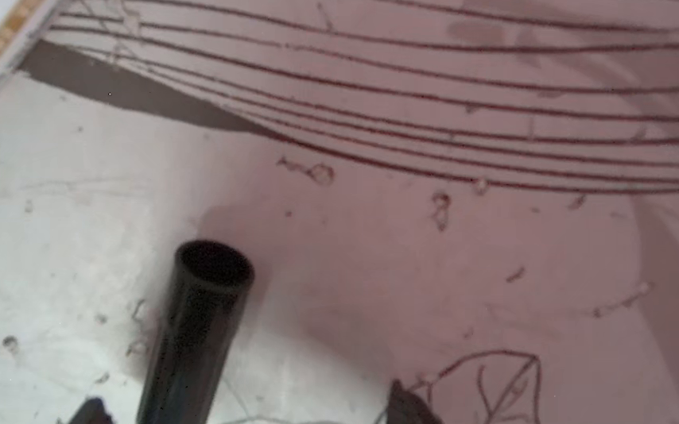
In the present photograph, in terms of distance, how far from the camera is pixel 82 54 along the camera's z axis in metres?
0.084

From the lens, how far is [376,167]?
0.303 feet

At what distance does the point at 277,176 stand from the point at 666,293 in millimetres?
66

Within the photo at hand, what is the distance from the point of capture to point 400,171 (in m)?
0.093

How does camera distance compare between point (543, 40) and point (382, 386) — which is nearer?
point (543, 40)

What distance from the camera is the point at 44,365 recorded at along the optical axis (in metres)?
0.106

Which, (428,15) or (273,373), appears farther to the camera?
(273,373)

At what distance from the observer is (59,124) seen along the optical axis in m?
0.088

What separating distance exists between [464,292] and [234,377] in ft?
0.148

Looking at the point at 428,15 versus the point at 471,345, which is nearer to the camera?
the point at 428,15

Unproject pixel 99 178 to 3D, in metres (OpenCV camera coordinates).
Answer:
(-0.044, -0.006, 0.092)

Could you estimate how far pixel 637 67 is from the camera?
0.088 metres

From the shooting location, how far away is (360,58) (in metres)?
0.086

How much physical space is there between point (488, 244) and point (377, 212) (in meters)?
0.019

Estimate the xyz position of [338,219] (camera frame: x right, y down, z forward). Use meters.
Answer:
(-0.001, 0.001, 0.096)

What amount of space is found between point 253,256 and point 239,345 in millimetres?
18

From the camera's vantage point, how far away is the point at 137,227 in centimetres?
9.5

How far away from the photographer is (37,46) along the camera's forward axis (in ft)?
0.272

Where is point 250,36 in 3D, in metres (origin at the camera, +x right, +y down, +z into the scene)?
(-0.015, -0.027, 0.084)

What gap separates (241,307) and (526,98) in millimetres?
56
